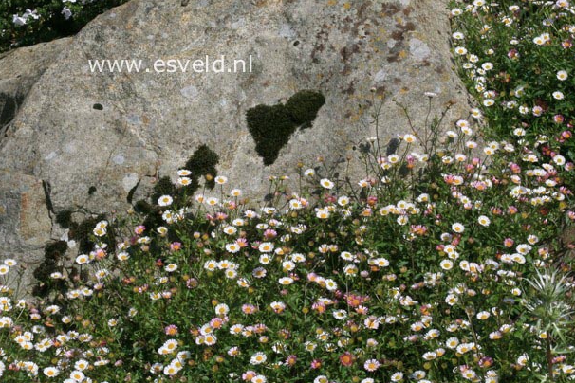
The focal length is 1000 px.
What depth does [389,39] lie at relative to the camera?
16.8 feet

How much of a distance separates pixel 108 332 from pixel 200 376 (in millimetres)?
526

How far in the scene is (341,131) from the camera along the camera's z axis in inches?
196

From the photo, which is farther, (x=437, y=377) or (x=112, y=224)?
(x=112, y=224)

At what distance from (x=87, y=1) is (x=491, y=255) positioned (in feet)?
11.3

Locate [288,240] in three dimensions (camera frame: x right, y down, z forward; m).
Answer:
(0.01, 0.22, 4.56)

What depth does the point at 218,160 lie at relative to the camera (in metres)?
4.94

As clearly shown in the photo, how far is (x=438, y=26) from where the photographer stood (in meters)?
5.47

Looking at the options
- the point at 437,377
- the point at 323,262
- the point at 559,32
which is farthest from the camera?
the point at 559,32

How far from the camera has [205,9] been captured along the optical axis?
536 cm

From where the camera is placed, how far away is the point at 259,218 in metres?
4.73

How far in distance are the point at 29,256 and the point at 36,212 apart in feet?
0.72

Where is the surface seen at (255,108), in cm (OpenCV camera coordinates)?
(-16, -42, 506)

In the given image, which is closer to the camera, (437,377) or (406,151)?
(437,377)

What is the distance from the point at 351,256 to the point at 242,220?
1.89 feet

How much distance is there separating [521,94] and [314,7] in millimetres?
1186

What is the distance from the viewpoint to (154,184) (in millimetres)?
4866

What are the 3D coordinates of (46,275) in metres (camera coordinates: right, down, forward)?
(-1.13, 0.39, 4.62)

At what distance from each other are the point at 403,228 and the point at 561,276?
0.69 m

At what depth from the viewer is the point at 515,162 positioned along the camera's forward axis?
16.6 ft

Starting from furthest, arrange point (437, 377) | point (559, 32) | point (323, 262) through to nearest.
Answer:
point (559, 32) → point (323, 262) → point (437, 377)

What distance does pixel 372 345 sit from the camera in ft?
12.3

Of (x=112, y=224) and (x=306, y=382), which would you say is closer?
(x=306, y=382)
